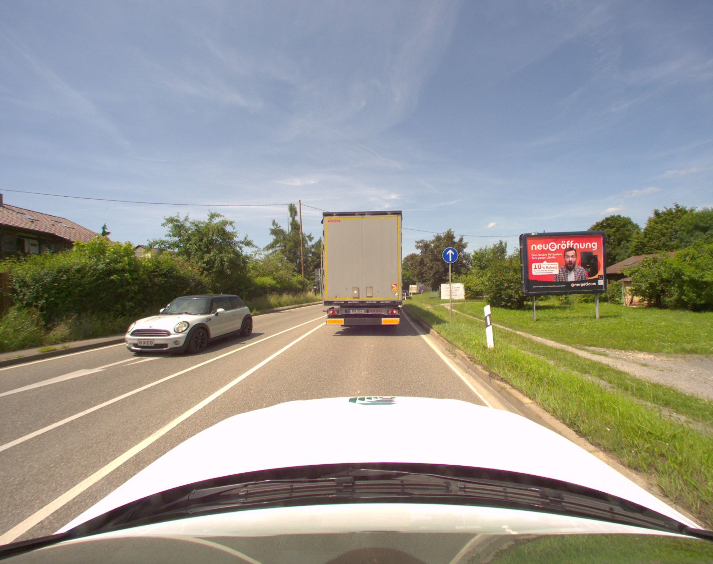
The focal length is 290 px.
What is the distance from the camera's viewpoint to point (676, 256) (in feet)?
49.5

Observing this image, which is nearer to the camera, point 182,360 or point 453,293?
point 182,360

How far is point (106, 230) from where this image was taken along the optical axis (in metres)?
58.3

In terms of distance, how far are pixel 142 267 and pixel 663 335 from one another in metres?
18.4

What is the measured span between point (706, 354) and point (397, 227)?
8.80 meters

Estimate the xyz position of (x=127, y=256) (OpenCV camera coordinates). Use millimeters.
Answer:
(-8531, -913, 11148)

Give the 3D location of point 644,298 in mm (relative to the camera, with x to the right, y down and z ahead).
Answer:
(17162, 985, 16455)

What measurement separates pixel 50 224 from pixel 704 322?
4754cm

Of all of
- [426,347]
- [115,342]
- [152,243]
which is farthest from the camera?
[152,243]

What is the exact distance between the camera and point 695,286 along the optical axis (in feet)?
44.1

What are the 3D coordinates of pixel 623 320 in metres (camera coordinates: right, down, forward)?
(11.41, 1.62, 11.79)

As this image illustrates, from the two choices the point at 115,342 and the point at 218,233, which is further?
the point at 218,233

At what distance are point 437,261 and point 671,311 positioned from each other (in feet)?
77.0

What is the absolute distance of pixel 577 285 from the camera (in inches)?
506

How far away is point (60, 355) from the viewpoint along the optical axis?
728cm

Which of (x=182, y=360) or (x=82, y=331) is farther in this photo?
(x=82, y=331)

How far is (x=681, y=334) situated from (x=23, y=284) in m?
20.0

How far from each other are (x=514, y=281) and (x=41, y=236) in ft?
126

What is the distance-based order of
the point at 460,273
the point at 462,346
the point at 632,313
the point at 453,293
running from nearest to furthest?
the point at 462,346, the point at 632,313, the point at 453,293, the point at 460,273

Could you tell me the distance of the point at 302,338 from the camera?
9.08 meters

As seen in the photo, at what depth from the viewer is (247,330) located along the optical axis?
9760 mm

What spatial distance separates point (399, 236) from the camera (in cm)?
911

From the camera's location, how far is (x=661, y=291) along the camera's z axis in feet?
53.4
